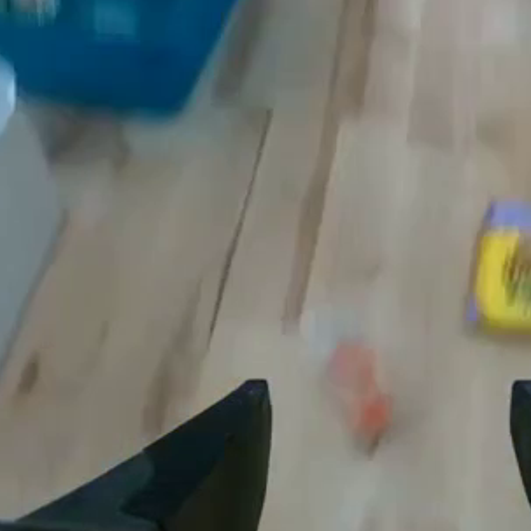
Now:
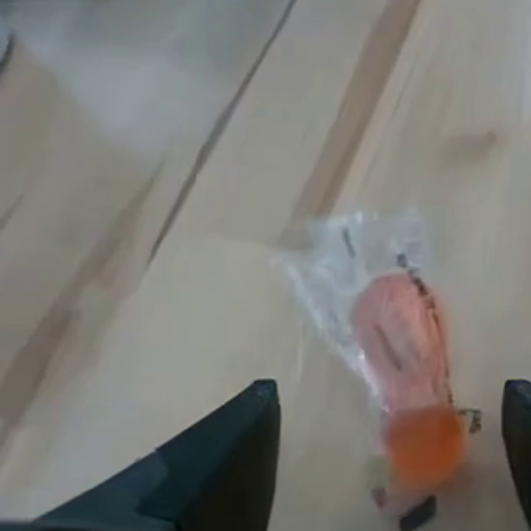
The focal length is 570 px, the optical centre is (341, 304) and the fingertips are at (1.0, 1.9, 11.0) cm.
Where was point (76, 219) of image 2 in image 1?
[155, 319]
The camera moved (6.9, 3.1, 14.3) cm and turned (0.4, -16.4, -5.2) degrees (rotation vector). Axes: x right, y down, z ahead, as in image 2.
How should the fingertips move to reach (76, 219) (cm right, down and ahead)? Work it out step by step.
Same point in image 1: (155, 319)
Lens distortion: small
Without the rotation = (155, 319) rotated by (-0.4, 16.4, 5.2) degrees = (323, 313)
Disparity in x = 323 - 76 = 247 px
Pixels from centre = 323 - 341 = -18 px
Depth = (focal length × move right - pixels from centre × move ahead) / disparity = (570 × 6.9 - (-18) × 14.3) / 247 = (3933 - (-257.4)) / 247 = 4190.4 / 247 = 17.0 cm
Right of the camera = (x - centre x) × depth / focal length = (76 - 341) × 17.0 / 570 = -7.9 cm
Down from the camera = (y - centre y) × depth / focal length = (219 - 304) × 17.0 / 570 = -2.5 cm
Offset = (right, down, depth) - fingertips = (-7.9, -2.5, 17.0) - (1.0, 1.9, 11.0) = (-8.9, -4.4, 6.0) cm
Between the fingers? no
